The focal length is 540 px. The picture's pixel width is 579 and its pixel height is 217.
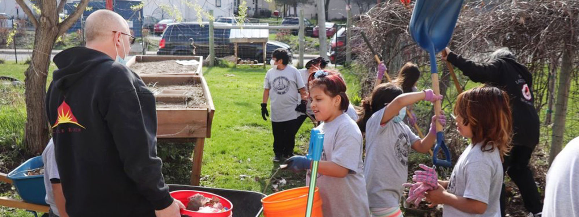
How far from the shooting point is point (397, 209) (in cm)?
352

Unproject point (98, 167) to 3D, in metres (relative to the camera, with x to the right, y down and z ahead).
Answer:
(-0.88, 0.28, 2.51)

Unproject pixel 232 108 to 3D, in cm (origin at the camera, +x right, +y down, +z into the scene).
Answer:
(-114, 0, 1084)

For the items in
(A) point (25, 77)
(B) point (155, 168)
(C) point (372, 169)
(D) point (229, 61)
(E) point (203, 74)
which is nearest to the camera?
(B) point (155, 168)

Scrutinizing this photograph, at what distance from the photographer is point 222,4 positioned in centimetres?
2067

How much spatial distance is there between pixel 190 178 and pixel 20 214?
1661 millimetres

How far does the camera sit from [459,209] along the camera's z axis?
8.95ft

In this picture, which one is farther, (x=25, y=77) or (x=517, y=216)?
(x=25, y=77)

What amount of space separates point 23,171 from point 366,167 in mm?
2566

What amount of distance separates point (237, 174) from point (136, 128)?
13.8 ft

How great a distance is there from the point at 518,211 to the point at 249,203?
296cm

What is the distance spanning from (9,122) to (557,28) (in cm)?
625

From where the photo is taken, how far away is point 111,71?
2465mm

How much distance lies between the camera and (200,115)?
197 inches

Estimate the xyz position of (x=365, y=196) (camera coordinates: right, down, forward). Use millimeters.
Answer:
(450, 518, 3197)

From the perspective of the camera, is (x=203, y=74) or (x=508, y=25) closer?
(x=508, y=25)

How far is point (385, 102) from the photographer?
3.67 metres

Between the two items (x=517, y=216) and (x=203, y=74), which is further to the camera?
(x=203, y=74)

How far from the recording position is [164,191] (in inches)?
100.0

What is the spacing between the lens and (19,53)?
2286cm

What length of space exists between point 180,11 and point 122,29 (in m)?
4.66

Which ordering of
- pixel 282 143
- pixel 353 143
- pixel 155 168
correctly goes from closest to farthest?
1. pixel 155 168
2. pixel 353 143
3. pixel 282 143

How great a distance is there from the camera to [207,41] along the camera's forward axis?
66.1ft
